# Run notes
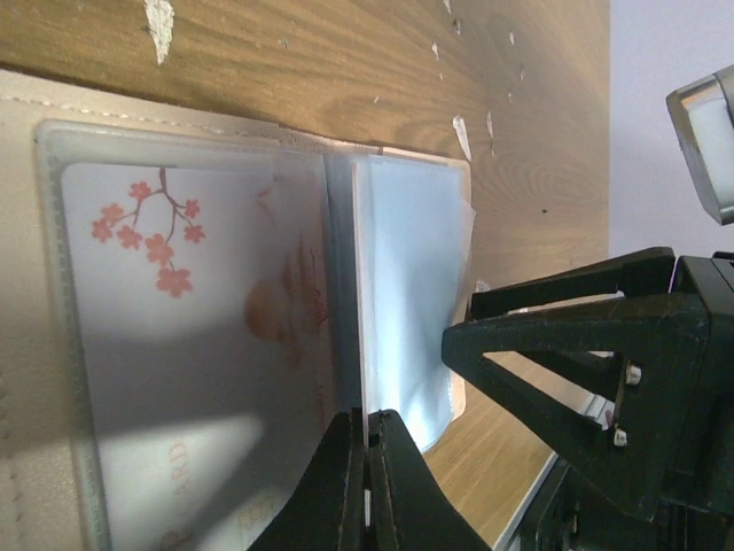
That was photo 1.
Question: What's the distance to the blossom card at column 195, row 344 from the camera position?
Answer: 9.0 cm

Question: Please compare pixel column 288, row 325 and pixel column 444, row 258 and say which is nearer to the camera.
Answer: pixel column 288, row 325

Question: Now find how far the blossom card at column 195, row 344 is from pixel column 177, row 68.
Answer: 5.4 cm

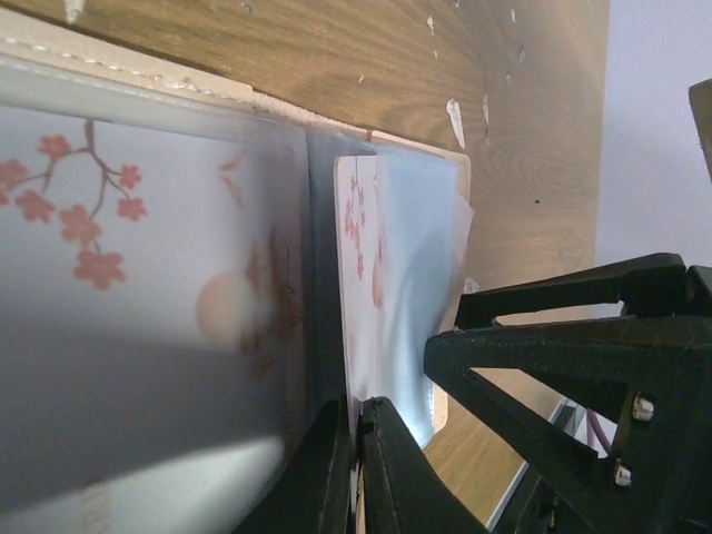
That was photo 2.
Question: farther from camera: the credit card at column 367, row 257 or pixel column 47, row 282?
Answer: the credit card at column 367, row 257

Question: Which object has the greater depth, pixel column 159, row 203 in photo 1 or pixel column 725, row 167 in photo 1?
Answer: pixel column 725, row 167 in photo 1

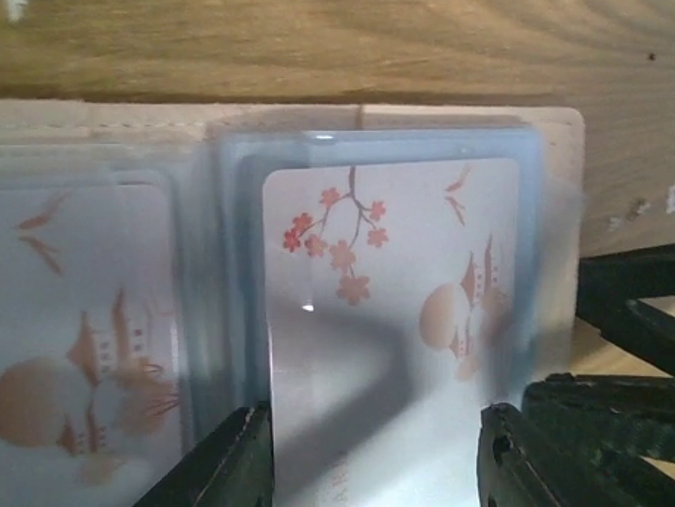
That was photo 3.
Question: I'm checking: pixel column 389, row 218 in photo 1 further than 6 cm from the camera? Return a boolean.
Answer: true

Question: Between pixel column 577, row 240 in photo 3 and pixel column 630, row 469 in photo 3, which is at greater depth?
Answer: pixel column 577, row 240 in photo 3

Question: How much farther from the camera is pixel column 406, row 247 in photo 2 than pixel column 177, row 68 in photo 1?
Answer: 4.9 cm

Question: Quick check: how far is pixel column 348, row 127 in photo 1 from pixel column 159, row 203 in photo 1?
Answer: 6.4 cm

